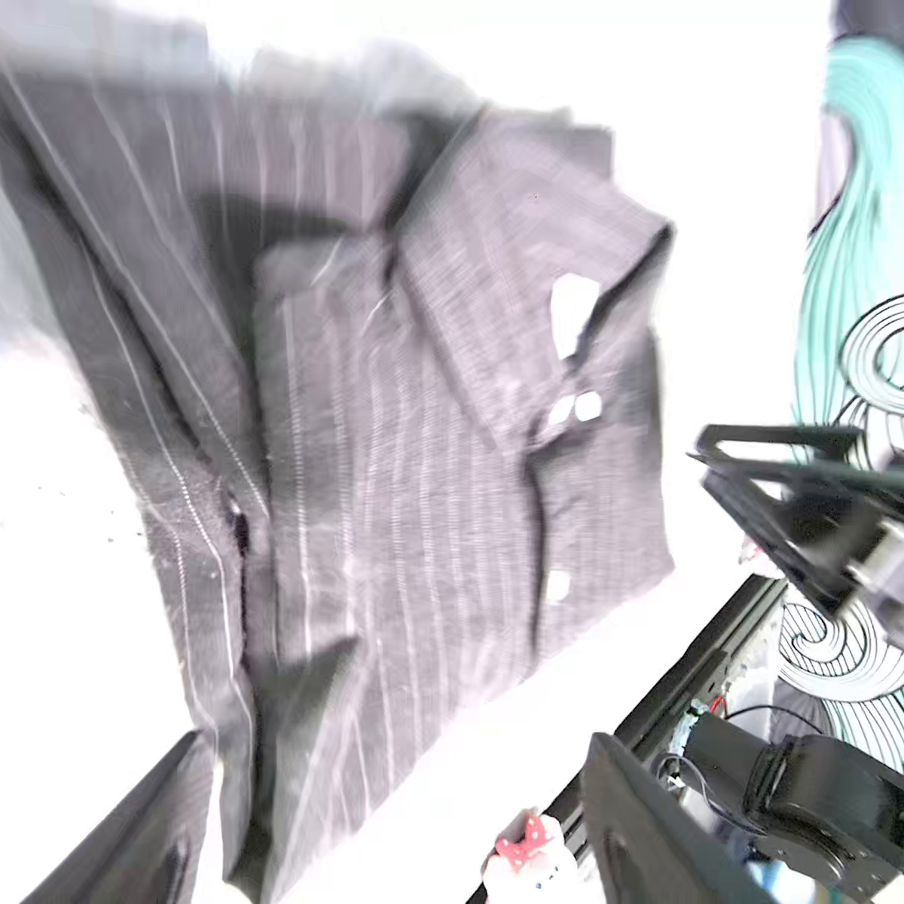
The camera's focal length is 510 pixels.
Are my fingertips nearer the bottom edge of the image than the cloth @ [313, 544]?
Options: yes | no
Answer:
yes
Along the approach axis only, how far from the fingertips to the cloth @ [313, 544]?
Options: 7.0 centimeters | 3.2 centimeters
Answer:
7.0 centimeters
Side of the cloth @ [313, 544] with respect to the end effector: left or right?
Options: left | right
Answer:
left
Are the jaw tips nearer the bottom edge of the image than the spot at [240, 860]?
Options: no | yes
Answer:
no
